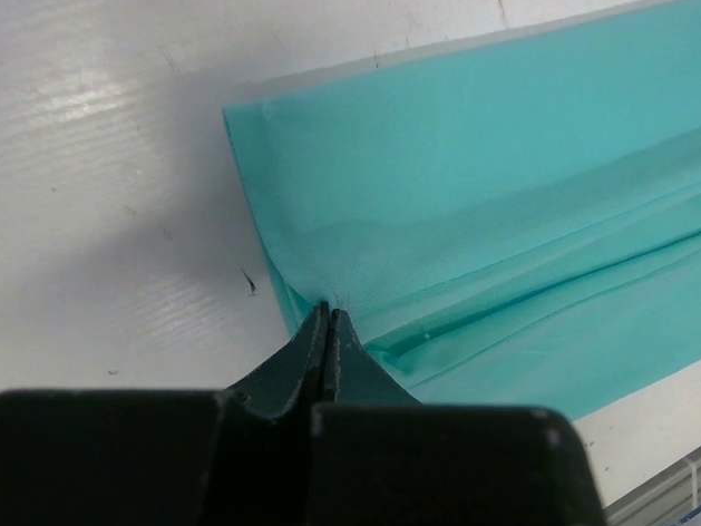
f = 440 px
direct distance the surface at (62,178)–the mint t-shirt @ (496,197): 7 inches.
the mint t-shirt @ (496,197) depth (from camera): 9 inches.
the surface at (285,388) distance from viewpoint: 3 inches.
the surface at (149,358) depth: 7 inches.
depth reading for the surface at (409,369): 9 inches.
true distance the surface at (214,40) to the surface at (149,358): 5 inches.
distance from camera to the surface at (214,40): 6 inches.
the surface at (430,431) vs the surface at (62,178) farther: The surface at (62,178).
